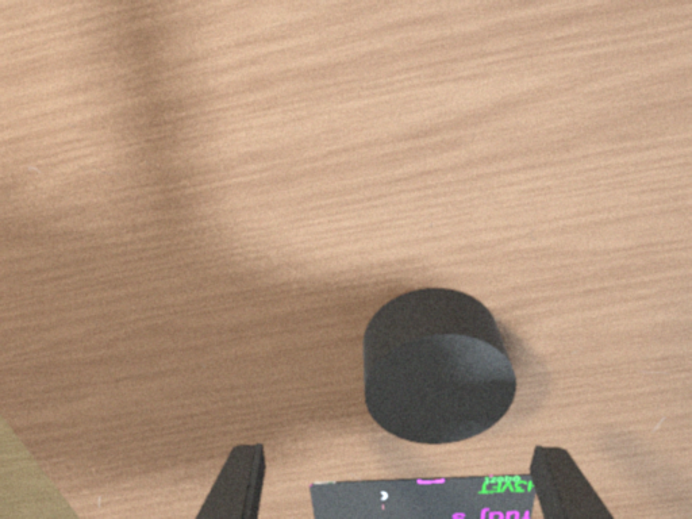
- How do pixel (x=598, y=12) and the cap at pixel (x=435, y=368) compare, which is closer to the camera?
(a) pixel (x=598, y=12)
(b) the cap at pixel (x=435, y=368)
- (a)
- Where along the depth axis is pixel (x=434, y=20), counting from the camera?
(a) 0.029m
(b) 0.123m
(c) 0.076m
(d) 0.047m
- (b)
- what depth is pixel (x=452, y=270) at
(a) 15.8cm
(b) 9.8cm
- (a)
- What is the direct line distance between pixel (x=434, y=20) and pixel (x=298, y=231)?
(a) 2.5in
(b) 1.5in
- (a)
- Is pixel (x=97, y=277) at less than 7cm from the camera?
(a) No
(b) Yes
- (a)
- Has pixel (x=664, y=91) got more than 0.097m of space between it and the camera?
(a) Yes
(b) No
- (a)
